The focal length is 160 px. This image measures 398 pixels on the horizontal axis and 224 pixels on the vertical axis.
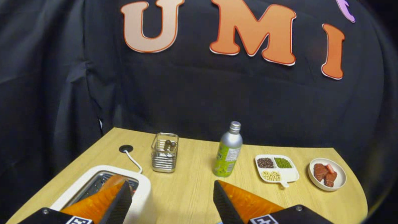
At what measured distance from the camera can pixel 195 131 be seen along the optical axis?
0.785 meters

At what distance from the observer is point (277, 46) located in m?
0.561

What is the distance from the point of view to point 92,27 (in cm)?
60.6

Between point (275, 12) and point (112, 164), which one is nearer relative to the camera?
point (112, 164)

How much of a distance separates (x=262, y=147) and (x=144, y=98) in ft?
2.012

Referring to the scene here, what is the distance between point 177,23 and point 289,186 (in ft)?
2.670

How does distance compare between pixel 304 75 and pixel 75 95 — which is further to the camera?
pixel 75 95

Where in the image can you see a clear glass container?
(164,152)

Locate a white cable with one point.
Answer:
(133,160)

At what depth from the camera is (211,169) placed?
499mm

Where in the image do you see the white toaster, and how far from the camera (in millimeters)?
(144,196), 192 millimeters

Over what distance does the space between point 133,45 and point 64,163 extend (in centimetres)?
77.4

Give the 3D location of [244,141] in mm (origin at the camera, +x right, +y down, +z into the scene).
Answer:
(219, 157, 750)

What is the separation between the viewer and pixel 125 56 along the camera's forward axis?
2.319 feet

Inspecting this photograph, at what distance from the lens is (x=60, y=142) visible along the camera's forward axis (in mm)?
565

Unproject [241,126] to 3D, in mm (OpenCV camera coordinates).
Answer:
(196, 73, 726)

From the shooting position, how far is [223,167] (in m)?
0.444

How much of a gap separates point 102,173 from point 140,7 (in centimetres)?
77.2

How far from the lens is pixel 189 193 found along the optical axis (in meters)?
0.391
